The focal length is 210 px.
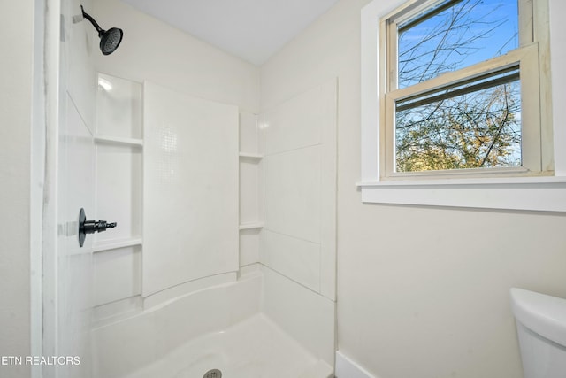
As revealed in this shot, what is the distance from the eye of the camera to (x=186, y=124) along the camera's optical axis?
138 cm

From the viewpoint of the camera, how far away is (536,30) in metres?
0.67

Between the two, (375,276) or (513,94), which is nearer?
(513,94)

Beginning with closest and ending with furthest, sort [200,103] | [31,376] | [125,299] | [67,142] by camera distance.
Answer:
[31,376], [67,142], [125,299], [200,103]

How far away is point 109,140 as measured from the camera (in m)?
1.12

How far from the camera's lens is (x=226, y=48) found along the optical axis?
1.57 m

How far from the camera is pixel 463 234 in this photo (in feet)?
2.49

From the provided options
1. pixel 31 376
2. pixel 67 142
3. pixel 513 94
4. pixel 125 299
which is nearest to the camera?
pixel 31 376

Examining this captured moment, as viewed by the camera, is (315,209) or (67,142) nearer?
(67,142)

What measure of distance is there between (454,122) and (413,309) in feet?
2.65

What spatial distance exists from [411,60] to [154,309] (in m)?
1.96

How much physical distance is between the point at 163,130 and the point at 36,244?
1058 mm

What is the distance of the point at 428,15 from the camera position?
3.06 feet

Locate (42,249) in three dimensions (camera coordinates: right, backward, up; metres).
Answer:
(-0.46, -0.40, -0.12)

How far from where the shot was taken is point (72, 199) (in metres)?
0.63

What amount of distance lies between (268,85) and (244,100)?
0.23 m

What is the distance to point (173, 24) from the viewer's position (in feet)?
4.45

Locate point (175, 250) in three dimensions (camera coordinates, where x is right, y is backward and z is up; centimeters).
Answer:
(-70, -133, -40)

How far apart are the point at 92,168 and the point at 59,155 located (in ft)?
2.59

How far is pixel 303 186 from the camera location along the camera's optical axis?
4.42 feet

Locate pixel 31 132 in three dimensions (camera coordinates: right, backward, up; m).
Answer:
(-0.47, -0.38, 0.10)

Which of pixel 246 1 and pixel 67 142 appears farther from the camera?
pixel 246 1

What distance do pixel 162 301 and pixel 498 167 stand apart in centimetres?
182
